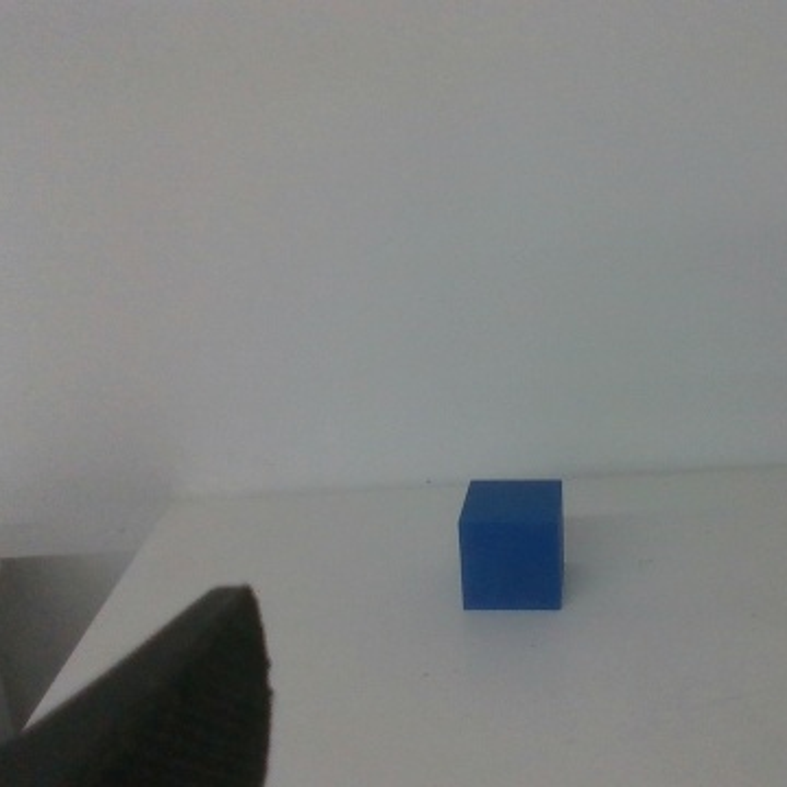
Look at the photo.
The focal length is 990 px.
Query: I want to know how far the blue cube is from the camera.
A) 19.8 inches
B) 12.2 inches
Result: A) 19.8 inches
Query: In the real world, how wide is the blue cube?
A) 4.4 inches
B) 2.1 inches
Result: B) 2.1 inches
